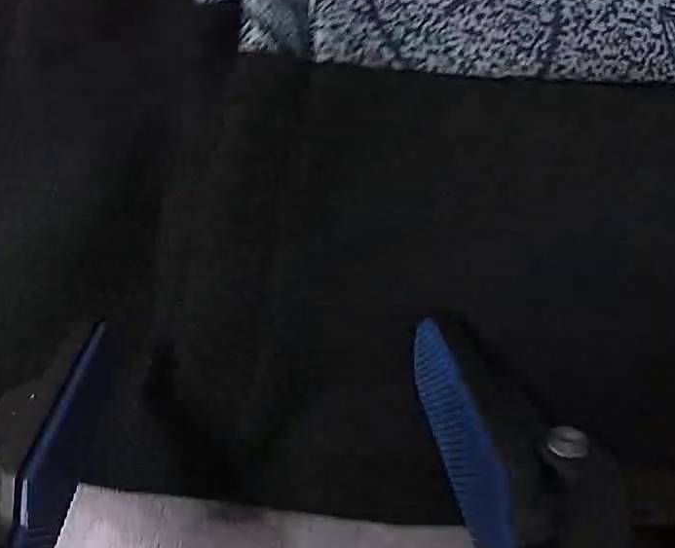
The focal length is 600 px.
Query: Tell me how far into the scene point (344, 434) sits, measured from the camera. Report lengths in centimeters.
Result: around 13.1 cm
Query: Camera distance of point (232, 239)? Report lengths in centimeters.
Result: around 13.3 cm
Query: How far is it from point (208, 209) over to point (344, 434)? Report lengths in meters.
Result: around 0.060 m
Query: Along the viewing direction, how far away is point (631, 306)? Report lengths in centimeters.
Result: around 11.6 cm
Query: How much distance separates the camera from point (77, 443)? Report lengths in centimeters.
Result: around 9.1 cm
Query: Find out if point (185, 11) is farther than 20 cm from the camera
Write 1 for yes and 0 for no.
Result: 0
